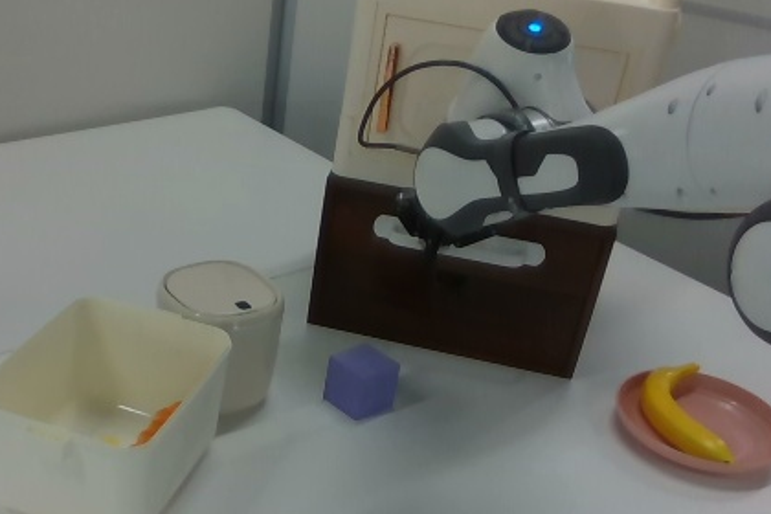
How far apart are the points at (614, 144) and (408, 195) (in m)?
0.425
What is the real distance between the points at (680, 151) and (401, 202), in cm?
47.1
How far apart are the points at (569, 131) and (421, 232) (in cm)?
42.5
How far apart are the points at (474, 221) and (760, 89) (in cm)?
29.5
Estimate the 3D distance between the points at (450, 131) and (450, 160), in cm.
3.2
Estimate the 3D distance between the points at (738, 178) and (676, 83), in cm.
10.4
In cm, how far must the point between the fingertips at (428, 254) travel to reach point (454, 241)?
4.9
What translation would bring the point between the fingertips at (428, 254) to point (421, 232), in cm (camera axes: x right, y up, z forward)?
-1.5, 2.0, -4.5
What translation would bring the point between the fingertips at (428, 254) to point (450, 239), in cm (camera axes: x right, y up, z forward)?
1.7, 1.1, -5.2
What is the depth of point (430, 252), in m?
1.322
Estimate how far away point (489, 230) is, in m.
1.249
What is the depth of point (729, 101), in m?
0.752
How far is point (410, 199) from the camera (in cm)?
124.3
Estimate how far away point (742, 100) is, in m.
0.743
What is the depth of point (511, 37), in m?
1.006
